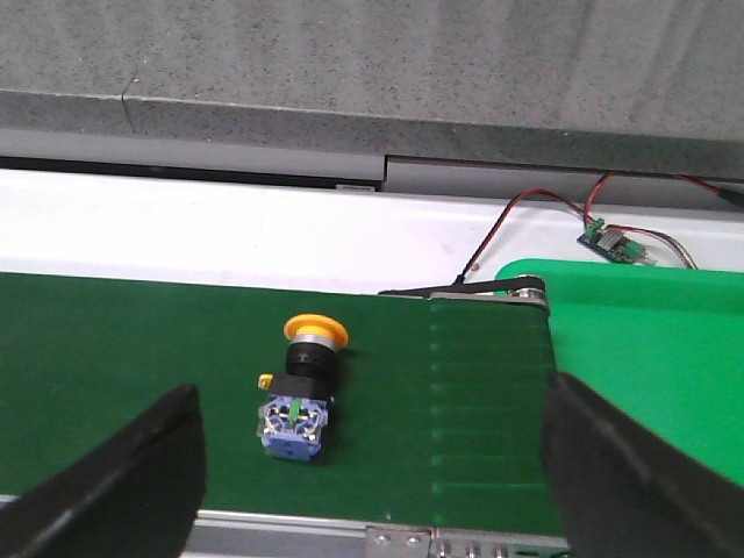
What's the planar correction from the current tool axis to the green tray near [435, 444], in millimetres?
Go 33mm to the right and 132mm down.
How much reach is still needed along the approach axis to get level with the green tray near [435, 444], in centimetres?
Roughly 16.3cm.
